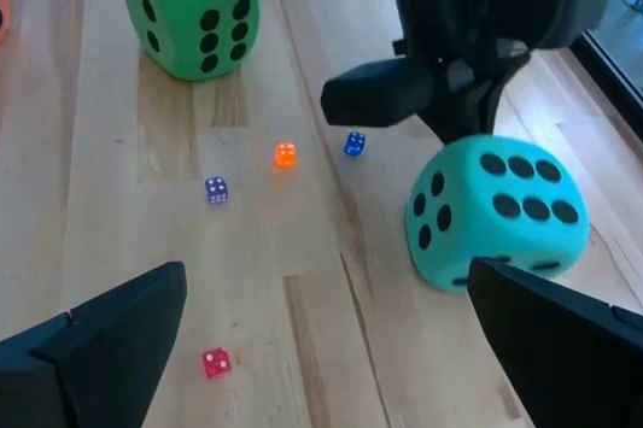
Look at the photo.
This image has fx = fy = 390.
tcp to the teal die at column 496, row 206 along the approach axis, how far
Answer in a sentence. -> In the pointing direction, the distance still to close between the jaws and the teal die at column 496, row 206 is 104 mm.
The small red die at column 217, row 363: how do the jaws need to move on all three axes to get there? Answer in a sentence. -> For the tool tip to get to the small red die at column 217, row 363, move it 55 mm to the left, 95 mm down and 75 mm forward.
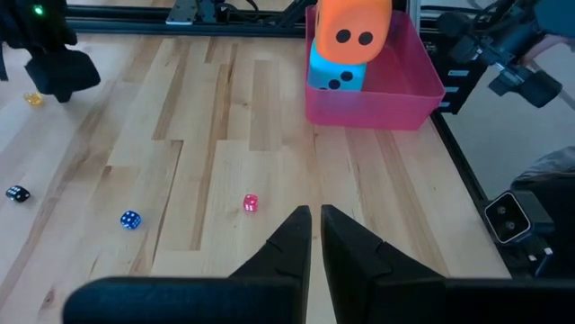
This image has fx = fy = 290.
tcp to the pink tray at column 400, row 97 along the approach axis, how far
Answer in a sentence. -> In the pointing direction, the distance still to close between the jaws and the pink tray at column 400, row 97 is 280 mm.
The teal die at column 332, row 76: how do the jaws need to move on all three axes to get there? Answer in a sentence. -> For the tool tip to get to the teal die at column 332, row 76, move it 47 mm to the right, 34 mm up and 316 mm forward.
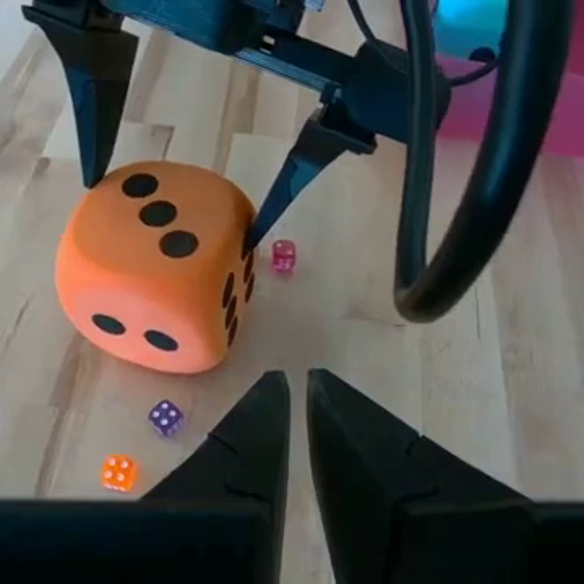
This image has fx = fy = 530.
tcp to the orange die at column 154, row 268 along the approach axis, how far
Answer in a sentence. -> In the pointing direction, the distance still to close between the jaws and the orange die at column 154, row 268 is 122 mm.
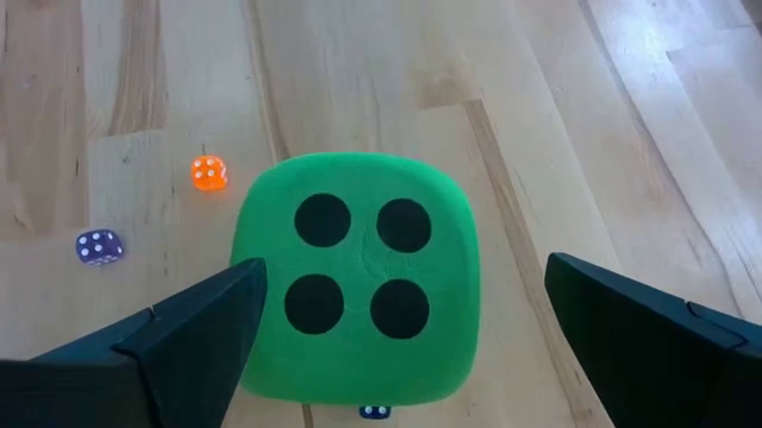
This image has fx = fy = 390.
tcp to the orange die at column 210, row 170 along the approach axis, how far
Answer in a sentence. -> In the pointing direction, the distance still to close between the jaws and the orange die at column 210, row 170 is 90 mm.
